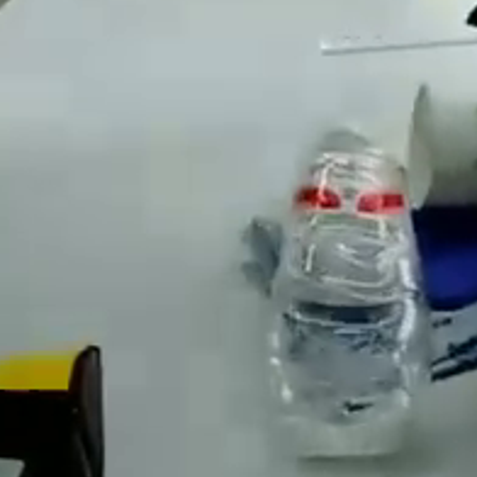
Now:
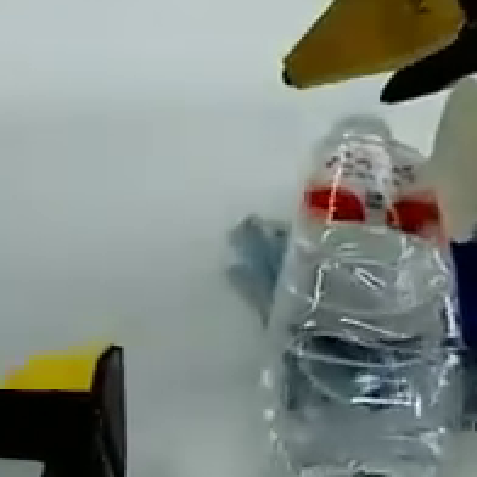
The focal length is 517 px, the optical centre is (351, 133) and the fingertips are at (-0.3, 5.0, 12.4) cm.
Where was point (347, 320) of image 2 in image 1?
[335, 287]
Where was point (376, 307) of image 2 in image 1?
[357, 274]
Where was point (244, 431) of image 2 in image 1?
[254, 389]
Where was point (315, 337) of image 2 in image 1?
[303, 297]
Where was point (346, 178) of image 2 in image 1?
[330, 179]
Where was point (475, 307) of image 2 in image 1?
[437, 266]
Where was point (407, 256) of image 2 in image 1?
[372, 228]
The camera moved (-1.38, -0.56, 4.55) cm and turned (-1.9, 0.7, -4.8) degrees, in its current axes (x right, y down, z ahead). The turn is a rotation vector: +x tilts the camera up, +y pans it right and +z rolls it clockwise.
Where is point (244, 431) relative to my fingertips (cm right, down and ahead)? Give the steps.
In image 1: (254, 389)
Lens distortion: too large to triangulate
Depth ≈ 14.5 cm
Right of the camera ≈ -3.5 cm
Down from the camera ≈ 9.7 cm
Offset = (right, down, depth) − fingertips = (-3.5, 9.7, 14.5) − (-0.3, 5.0, 12.4) = (-3.2, 4.7, 2.1) cm
Between the fingers? no
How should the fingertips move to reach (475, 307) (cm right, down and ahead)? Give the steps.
In image 1: (437, 266)
Lens distortion: significant, but it mostly cancels in the depth
Without the rotation = (437, 266) rotated by (1.9, -0.7, 4.8) degrees = (419, 254)
Shift in x = 419 − 475 = -56 px
Pixels from centre = 419 − 351 = 68 px
Depth = (focal length × move right − pixels from centre × move ahead) ÷ shift = (517 × (-1.38) − 68 × 4.55) ÷ (-56) = (-713.46 − 309.4) ÷ (-56) = -1022.86 ÷ (-56) = 18.3 cm
Right of the camera ≈ 4.6 cm
Down from the camera ≈ 6.5 cm
Offset = (right, down, depth) − fingertips = (4.6, 6.5, 18.3) − (-0.3, 5.0, 12.4) = (4.9, 1.5, 5.9) cm
Between the fingers? no
